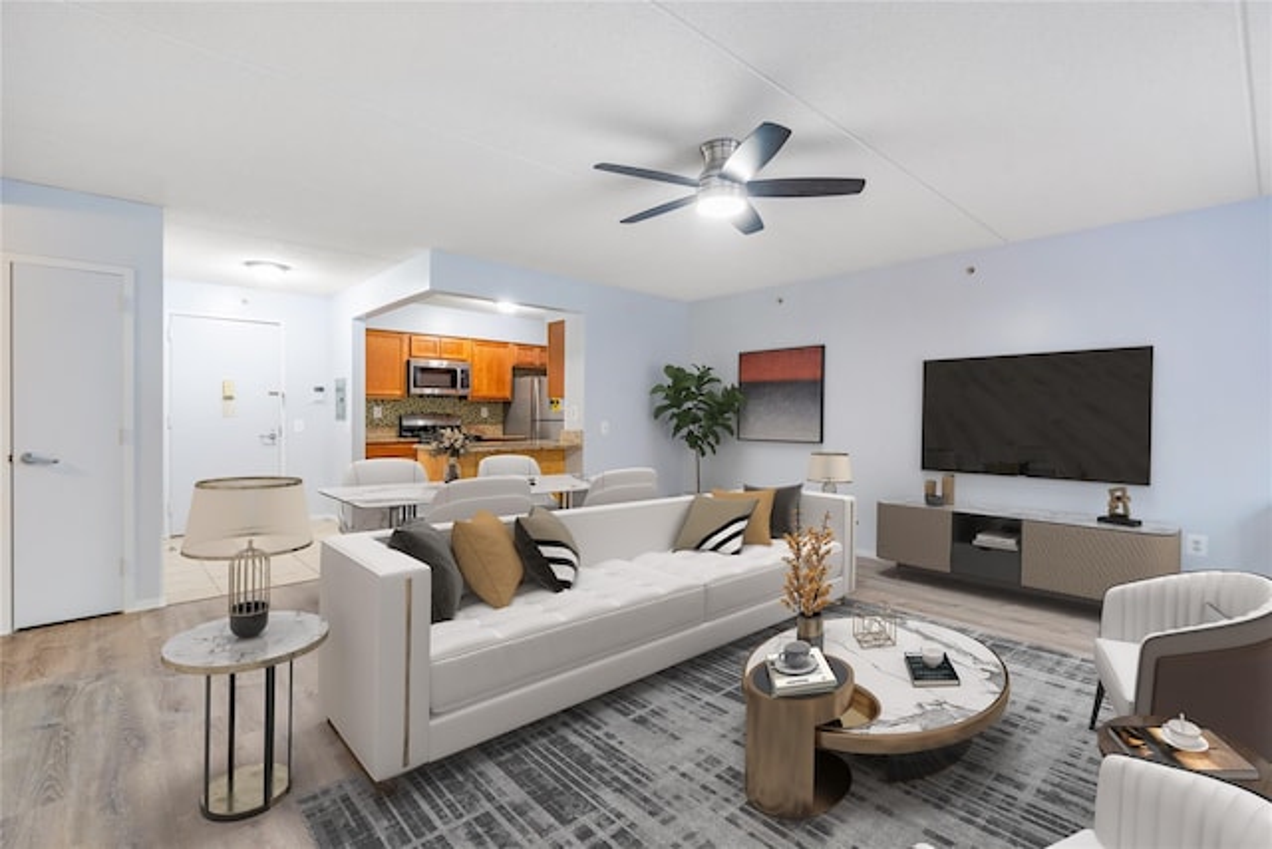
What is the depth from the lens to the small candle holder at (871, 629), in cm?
265.2
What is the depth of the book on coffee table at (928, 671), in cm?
227.1
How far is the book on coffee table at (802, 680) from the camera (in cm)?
199.8
